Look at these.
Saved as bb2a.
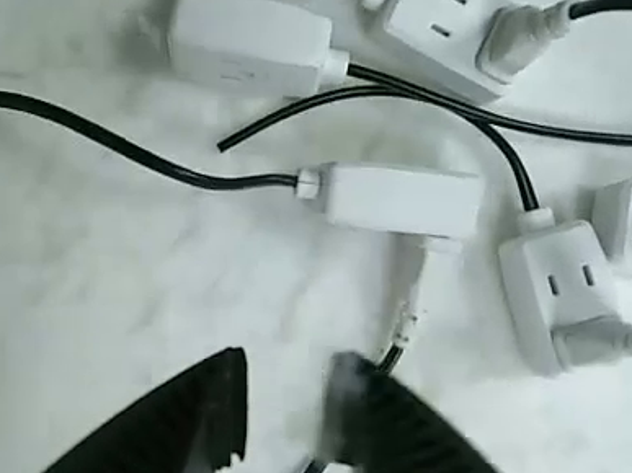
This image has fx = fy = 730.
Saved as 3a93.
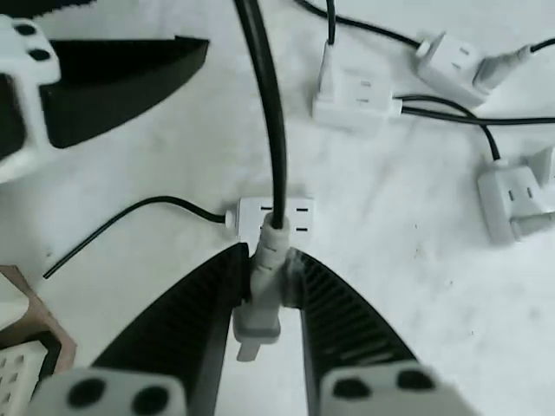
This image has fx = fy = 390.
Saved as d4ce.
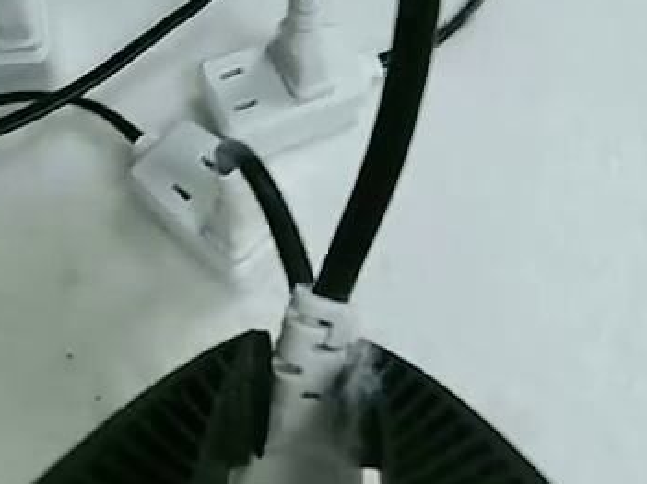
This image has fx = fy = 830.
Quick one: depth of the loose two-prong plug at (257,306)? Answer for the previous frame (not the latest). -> Relative to the camera, the loose two-prong plug at (257,306) sits at a depth of 5.1in.
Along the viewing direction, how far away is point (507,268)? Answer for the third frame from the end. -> The depth at point (507,268) is 9.7in.
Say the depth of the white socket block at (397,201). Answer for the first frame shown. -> The picture puts the white socket block at (397,201) at a depth of 8.7in.
